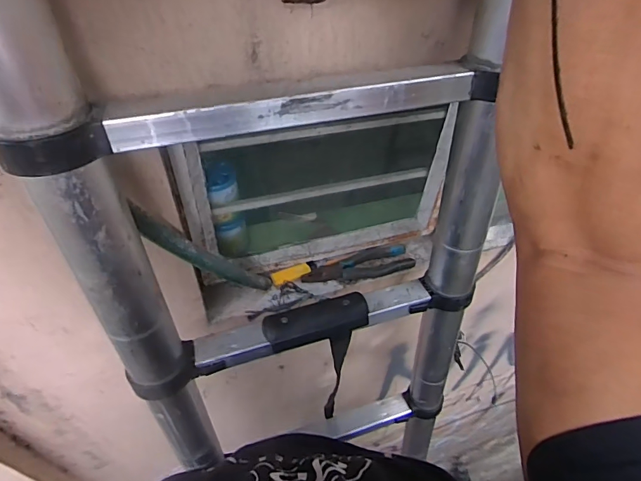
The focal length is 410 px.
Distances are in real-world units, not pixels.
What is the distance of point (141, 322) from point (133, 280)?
0.052m

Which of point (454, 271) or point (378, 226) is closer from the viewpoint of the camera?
point (454, 271)

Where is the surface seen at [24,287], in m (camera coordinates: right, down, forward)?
(-0.343, 0.054, 0.496)

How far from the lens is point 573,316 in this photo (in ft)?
0.748

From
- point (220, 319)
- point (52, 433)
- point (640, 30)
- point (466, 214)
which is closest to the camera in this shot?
point (640, 30)

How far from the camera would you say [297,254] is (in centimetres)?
72.8

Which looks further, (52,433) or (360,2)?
(52,433)

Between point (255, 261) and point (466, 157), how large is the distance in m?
0.404

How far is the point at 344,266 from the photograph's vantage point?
2.395 feet

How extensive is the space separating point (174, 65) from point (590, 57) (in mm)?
316

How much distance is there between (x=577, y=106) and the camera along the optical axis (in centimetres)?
20.5

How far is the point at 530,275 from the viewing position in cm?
28.0

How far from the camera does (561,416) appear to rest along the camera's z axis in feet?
0.718

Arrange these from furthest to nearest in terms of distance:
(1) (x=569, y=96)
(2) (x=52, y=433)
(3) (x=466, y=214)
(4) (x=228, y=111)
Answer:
(2) (x=52, y=433) → (3) (x=466, y=214) → (4) (x=228, y=111) → (1) (x=569, y=96)

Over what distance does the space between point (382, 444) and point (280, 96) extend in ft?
5.153

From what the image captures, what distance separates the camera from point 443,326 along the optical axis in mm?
612

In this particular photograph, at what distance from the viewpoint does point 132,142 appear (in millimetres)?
320

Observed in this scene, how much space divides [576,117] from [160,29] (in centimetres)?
31.4

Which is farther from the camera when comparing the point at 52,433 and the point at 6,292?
the point at 52,433

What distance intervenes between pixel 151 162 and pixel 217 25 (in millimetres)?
151

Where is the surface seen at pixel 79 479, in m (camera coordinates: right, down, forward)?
(-0.522, 0.519, 0.923)

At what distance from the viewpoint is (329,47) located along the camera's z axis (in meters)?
0.394

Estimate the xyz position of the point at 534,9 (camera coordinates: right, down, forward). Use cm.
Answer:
(10.4, -11.2, 19.7)
